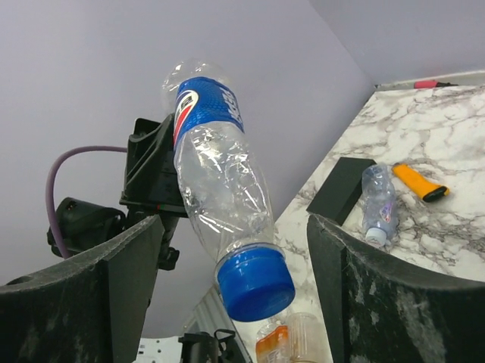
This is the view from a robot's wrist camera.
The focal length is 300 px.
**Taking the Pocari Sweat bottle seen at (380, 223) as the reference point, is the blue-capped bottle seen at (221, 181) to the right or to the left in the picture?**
Left

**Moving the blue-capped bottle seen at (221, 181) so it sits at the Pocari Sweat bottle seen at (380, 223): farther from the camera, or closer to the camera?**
Farther

